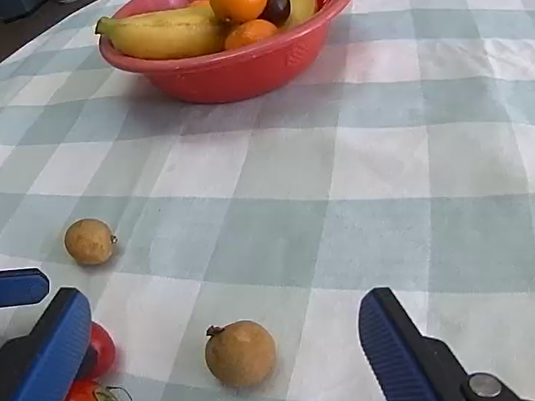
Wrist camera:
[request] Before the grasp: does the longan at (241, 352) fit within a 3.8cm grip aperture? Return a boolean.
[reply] True
